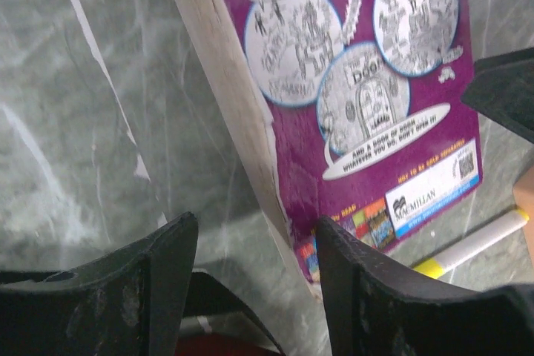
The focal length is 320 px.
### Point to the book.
(x=369, y=96)

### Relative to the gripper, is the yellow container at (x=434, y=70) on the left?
Not in the image

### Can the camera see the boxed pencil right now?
No

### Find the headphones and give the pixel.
Not in the image

